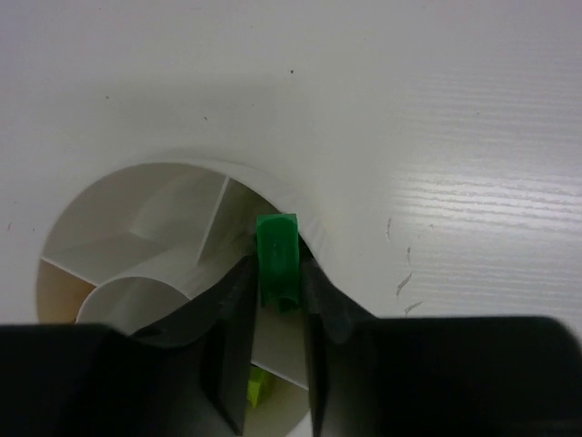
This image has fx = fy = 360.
The spot at column 182, row 385 — depth, in centimetres? Digits only. 5.5
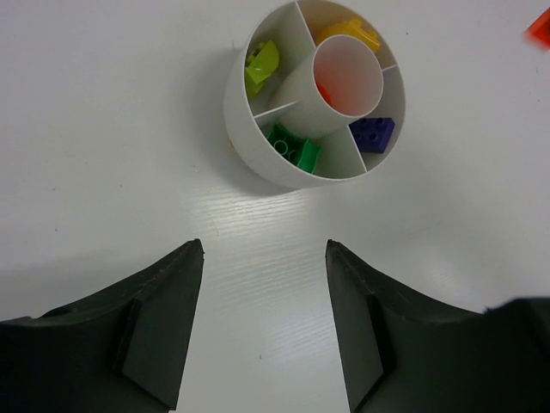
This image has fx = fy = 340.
The spot at column 120, row 171 — depth, in centimetres? Digits only. 29.5
